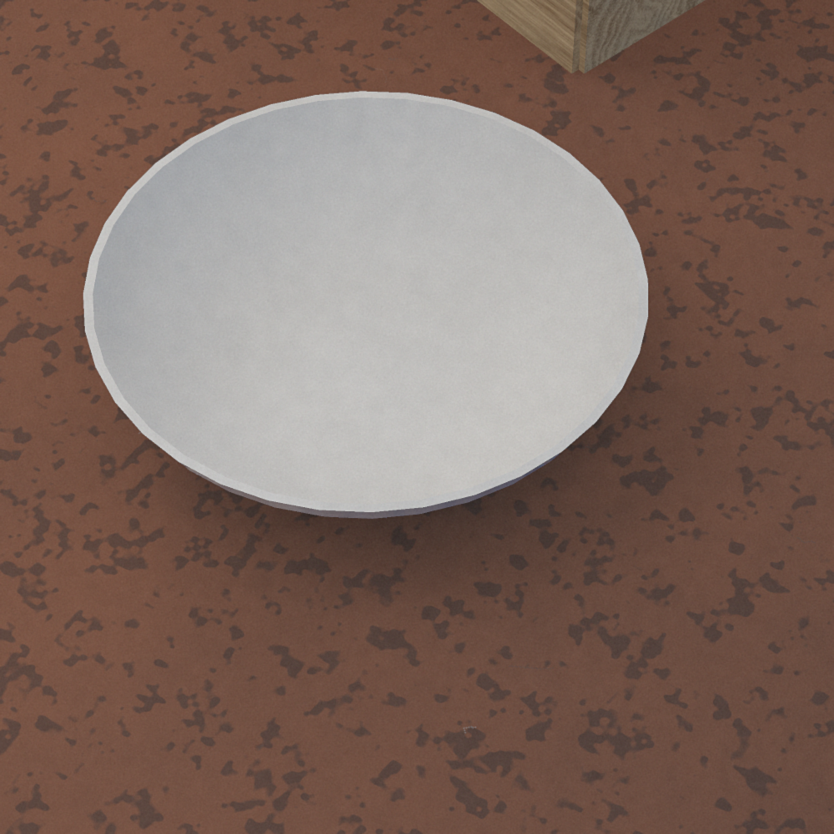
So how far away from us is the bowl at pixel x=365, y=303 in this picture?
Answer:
859 mm.
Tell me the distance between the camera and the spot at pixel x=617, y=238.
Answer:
830 mm.
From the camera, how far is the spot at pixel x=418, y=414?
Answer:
828 mm.
